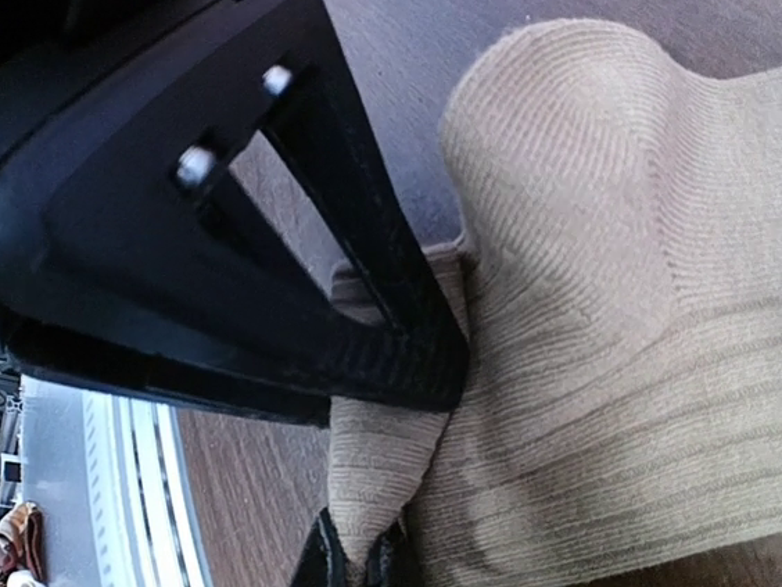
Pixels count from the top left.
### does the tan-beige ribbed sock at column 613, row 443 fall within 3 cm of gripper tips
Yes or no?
no

